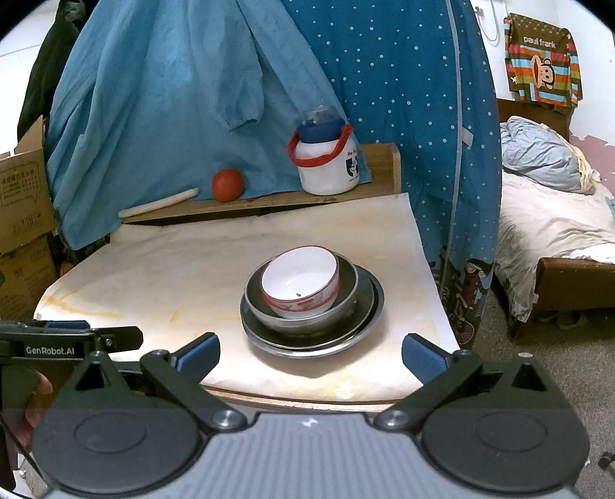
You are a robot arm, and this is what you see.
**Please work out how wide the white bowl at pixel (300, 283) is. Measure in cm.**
8.2 cm.

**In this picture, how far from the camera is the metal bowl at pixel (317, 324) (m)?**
0.257 m.

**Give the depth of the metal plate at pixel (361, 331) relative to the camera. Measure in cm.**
26.1 cm.

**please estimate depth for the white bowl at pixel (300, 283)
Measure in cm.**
28.0 cm.

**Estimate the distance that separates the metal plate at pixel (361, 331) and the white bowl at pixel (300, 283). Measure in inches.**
3.0 in.

